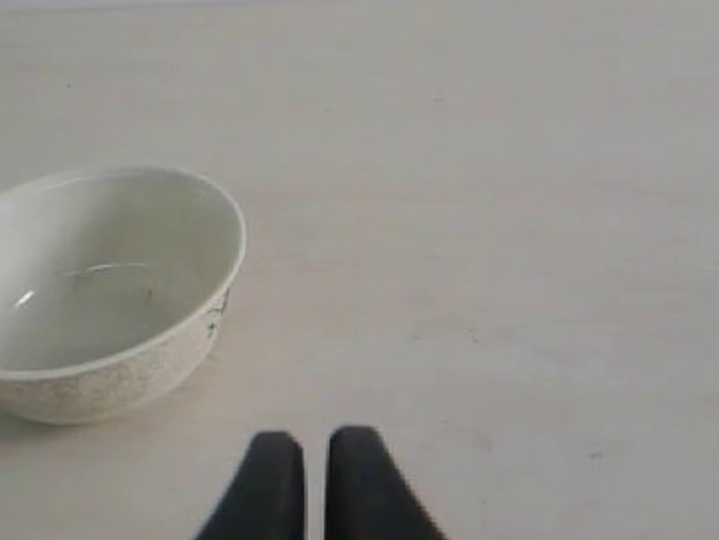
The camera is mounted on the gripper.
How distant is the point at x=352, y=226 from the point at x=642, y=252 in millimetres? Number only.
127
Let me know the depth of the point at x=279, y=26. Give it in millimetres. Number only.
632
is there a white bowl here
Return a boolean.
true
